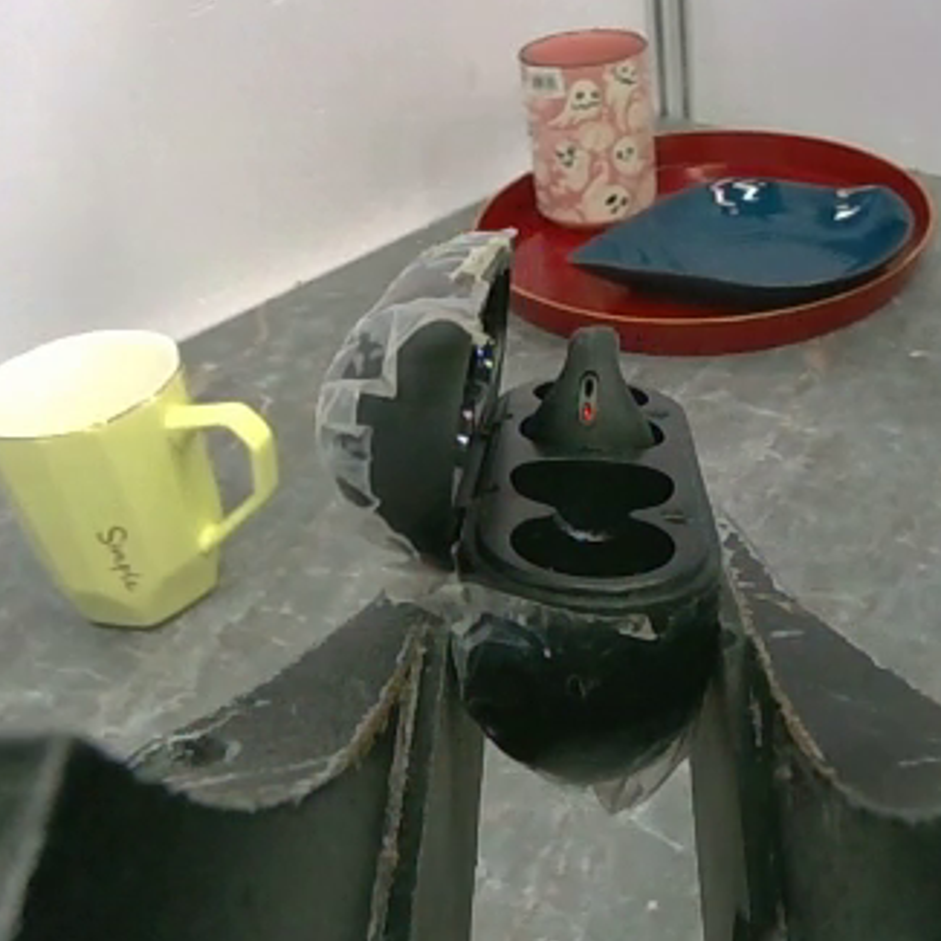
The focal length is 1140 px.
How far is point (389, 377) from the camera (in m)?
0.098
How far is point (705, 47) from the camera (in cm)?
99.2
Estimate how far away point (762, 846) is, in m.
0.073
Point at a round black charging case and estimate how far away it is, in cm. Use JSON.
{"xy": [554, 493], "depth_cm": 12.1}
